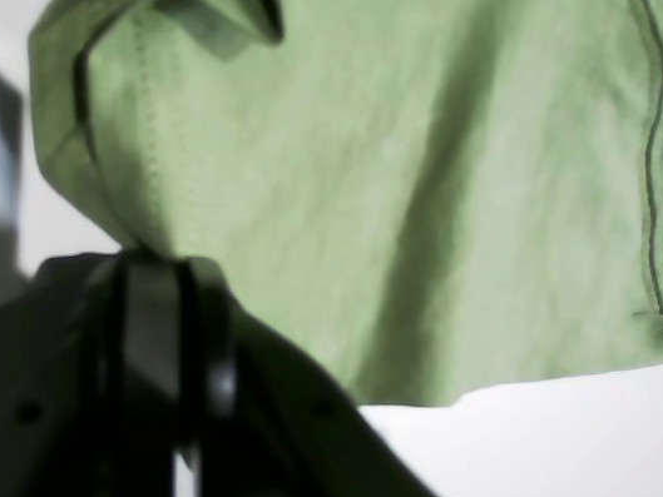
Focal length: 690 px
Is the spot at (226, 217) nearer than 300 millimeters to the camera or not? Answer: Yep
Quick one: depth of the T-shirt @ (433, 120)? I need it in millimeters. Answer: 163 millimeters
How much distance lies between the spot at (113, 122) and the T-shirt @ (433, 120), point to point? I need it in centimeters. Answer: 7.8 centimeters
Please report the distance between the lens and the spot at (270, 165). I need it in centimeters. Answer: 13.4 centimeters
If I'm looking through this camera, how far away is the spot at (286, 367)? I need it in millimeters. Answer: 89 millimeters
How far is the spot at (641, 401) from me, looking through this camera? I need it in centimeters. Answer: 25.7 centimeters
